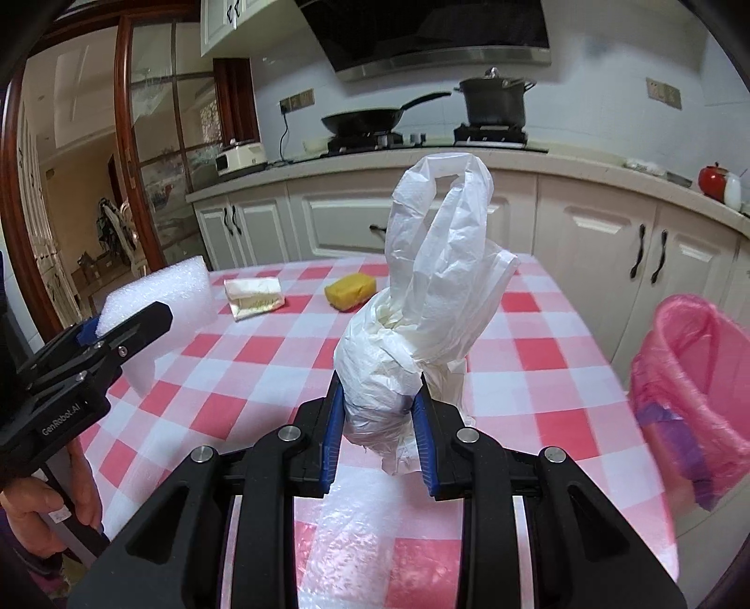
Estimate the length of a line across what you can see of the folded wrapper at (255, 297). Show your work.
Physical size: about 5.8 cm
Opposite edges: (249, 278), (260, 314)
Apparent size = sqrt((260 - 249)^2 + (314 - 278)^2) = 38 px
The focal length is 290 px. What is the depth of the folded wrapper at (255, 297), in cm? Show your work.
Depth = focal length * physical size / apparent size = 290 * 5.8 / 38 = 44.3 cm
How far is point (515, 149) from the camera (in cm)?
55.9
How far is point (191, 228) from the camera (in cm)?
141.1
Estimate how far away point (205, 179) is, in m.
1.396
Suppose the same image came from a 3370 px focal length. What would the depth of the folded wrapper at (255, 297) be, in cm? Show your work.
Depth = focal length * physical size / apparent size = 3370 * 5.8 / 38 = 514.4 cm
